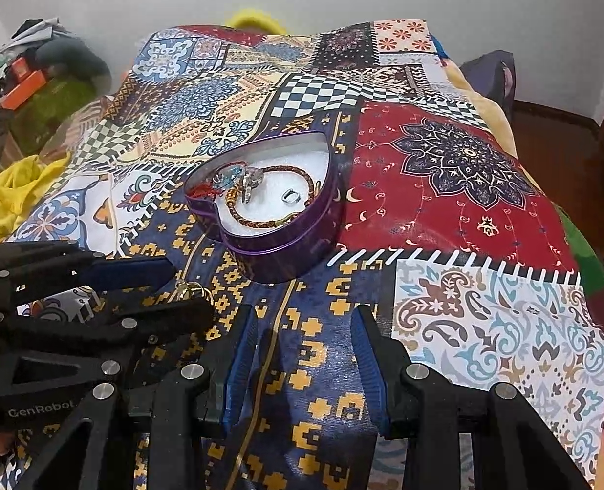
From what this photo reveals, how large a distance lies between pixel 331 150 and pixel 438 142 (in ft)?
0.32

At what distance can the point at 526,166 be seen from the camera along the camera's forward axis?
1.02 meters

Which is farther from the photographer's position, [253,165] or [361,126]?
[361,126]

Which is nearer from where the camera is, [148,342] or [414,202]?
[148,342]

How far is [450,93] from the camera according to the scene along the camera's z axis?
360 mm

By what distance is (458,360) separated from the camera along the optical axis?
0.10m

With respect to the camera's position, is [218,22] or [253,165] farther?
[218,22]

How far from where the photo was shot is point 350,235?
0.558 ft

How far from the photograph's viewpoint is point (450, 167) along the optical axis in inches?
7.35

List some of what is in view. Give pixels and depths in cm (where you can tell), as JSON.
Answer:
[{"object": "bedspread", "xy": [456, 191], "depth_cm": 17.3}, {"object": "ring", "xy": [192, 291]}, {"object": "tin", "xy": [280, 255], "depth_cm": 14.4}]

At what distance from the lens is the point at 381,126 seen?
0.23 metres

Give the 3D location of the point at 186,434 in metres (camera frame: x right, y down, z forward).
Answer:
(-0.026, 0.043, 0.055)

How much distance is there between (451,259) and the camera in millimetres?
141

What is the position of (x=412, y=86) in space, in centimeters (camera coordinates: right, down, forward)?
(18.8, -26.9, 43.8)

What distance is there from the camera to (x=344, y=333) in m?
0.13

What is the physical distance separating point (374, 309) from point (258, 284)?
6.3 centimetres

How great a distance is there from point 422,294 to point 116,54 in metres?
1.86

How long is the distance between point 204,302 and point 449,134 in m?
0.22
